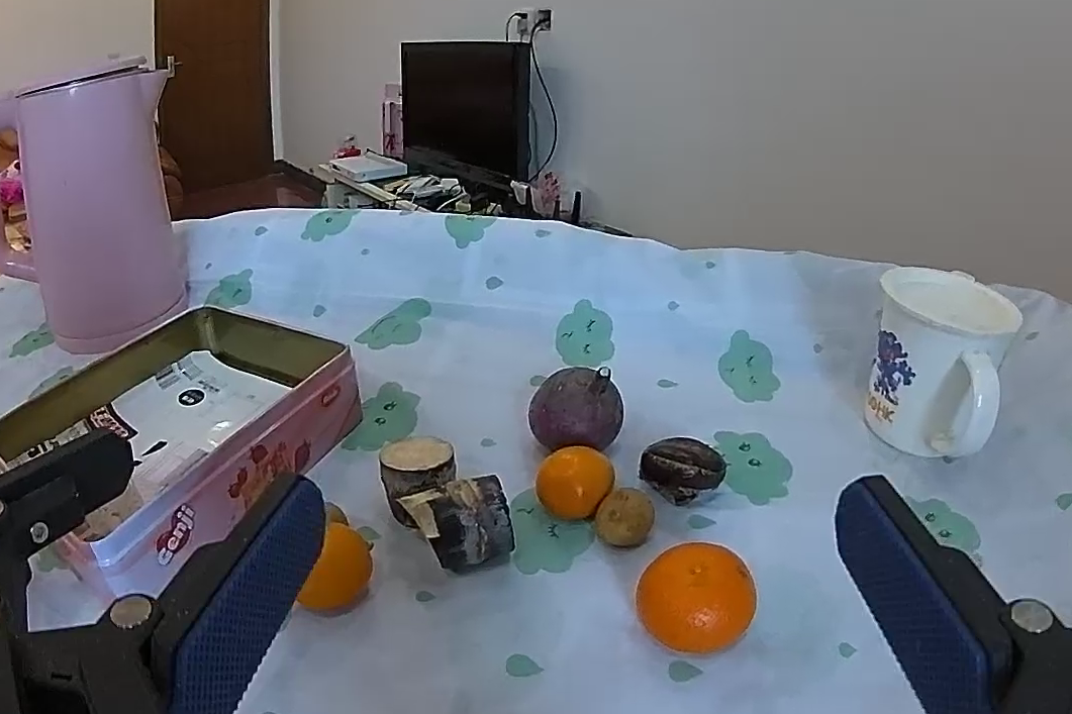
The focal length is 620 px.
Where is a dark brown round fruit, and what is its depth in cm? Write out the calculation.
Position in the image: (680, 469)
Edges: (657, 441), (708, 492)
Size in pixels = √((708 - 657)² + (492 - 441)²) = 72 px
Actual size ≈ 3.7 cm
Distance = focal length × actual size / size in pixels = 620 × 3.7 / 72 = 31.9 cm
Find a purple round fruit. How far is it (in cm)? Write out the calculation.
Position in the image: (579, 400)
Edges: (529, 409), (623, 409)
Size in pixels = 623 - 529 = 94 px
Actual size ≈ 5.0 cm
Distance = focal length × actual size / size in pixels = 620 × 5.0 / 94 = 33.0 cm
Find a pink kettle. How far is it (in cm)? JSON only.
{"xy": [107, 268], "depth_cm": 38.4}
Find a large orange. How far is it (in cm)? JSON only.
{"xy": [697, 592], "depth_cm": 21.4}
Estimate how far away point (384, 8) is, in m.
2.562
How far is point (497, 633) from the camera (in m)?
0.224
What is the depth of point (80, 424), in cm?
28.8
